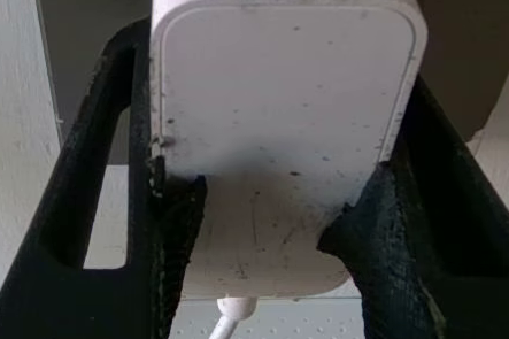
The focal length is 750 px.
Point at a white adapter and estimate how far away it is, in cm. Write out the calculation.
Pixel: (285, 15)
Opposite edges: (152, 50), (421, 56)
Size in pixels = √((421 - 152)² + (56 - 50)²) = 269 px
Actual size ≈ 3.0 cm
Distance = focal length · actual size / size in pixels = 750 · 3.0 / 269 = 8.4 cm
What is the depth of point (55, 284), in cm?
7.7
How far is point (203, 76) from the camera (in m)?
0.087
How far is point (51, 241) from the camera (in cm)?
8.2
